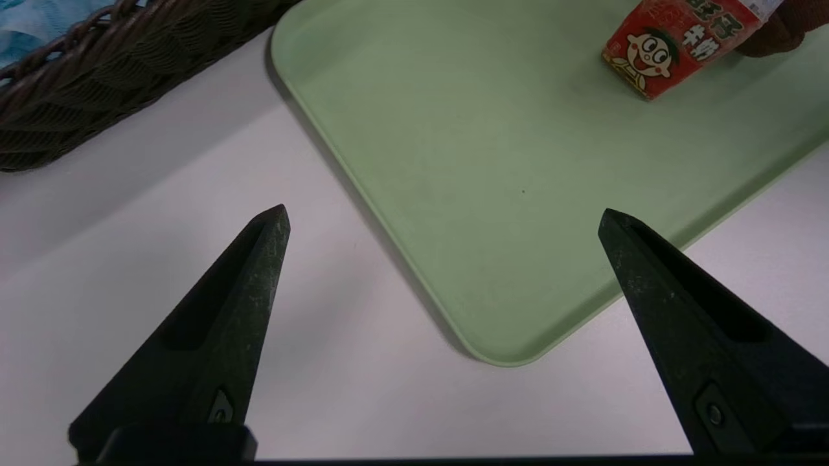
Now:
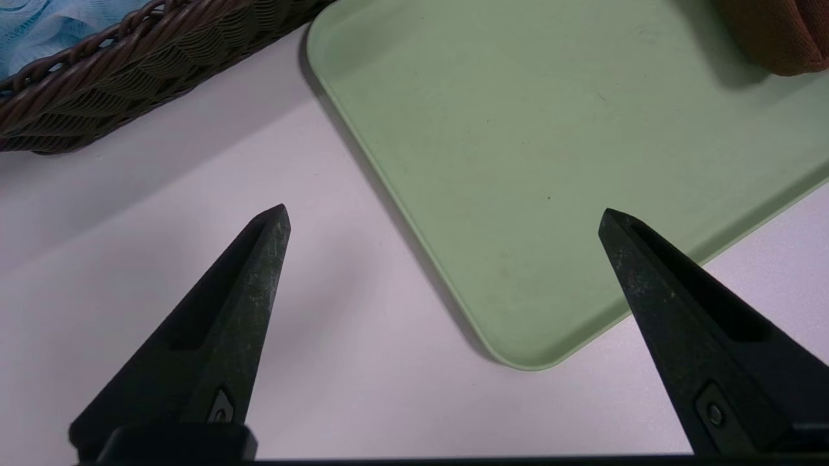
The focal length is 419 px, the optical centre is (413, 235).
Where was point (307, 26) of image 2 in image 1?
[271, 29]
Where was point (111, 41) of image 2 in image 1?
[58, 54]
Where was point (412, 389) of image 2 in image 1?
[392, 391]
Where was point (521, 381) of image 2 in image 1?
[502, 378]
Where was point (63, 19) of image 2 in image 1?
[12, 34]
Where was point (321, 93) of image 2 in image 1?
[289, 97]
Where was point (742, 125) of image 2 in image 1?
[716, 109]
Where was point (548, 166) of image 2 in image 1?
[521, 160]
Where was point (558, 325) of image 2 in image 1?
[537, 320]
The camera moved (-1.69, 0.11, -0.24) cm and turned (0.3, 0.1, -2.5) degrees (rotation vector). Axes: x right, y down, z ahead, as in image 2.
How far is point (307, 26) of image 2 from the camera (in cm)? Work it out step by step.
Same point in image 1: (271, 29)
Lens distortion: small
Corrected for the turn = (271, 29) rotated by (-0.3, -0.1, 2.5) degrees = (280, 26)
Shift in x = 280 - 307 = -27 px
Pixels from centre = 280 - 413 = -133 px
Depth = (focal length × move right - pixels from centre × move ahead) / shift = (419 × (-1.69) - (-133) × (-0.24)) / (-27) = (-708.11 - 31.92) / (-27) = -740.03 / (-27) = 27.4 cm
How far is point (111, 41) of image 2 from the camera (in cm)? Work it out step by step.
Same point in image 1: (58, 54)
Lens distortion: small
Corrected for the turn = (58, 54) rotated by (-0.3, -0.1, 2.5) degrees = (66, 41)
Shift in x = 66 - 111 = -45 px
Pixels from centre = 66 - 413 = -347 px
Depth = (focal length × move right - pixels from centre × move ahead) / shift = (419 × (-1.69) - (-347) × (-0.24)) / (-45) = (-708.11 - 83.28) / (-45) = -791.39 / (-45) = 17.6 cm
